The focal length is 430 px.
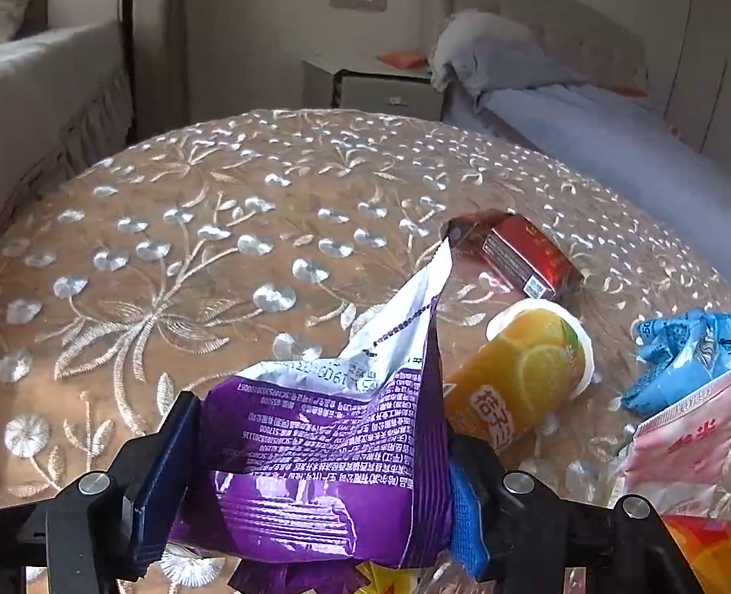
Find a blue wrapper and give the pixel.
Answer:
[703,355]

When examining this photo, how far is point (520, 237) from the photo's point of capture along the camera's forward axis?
0.27 metres

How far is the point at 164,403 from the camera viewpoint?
0.553 feet

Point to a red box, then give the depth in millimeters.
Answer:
[516, 251], 262 millimeters

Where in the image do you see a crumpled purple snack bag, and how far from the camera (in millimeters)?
(336, 445), 89 millimeters

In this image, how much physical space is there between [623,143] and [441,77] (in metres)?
0.74

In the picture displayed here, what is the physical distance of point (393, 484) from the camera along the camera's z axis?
3.12 inches

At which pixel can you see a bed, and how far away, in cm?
(613,147), 104.0 cm

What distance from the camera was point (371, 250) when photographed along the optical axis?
0.952ft

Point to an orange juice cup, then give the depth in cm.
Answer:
(523, 376), 16.5 cm

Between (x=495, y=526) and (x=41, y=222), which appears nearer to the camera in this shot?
(x=495, y=526)

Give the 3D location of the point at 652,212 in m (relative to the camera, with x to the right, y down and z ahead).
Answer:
(0.749, -0.213, 0.905)

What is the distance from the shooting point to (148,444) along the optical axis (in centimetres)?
8.1

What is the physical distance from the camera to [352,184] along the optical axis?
1.210 feet

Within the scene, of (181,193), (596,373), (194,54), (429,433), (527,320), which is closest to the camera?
(429,433)

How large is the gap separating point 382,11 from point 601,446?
1.95 meters

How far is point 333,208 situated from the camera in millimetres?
329

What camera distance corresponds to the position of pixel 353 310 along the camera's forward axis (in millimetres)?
240

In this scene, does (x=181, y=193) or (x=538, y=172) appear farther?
(x=538, y=172)

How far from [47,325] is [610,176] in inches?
49.25

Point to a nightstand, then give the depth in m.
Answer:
(371, 85), 1.430 m

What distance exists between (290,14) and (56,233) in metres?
1.67

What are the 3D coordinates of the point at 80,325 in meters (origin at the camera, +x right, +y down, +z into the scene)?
(-0.151, 0.015, 0.191)
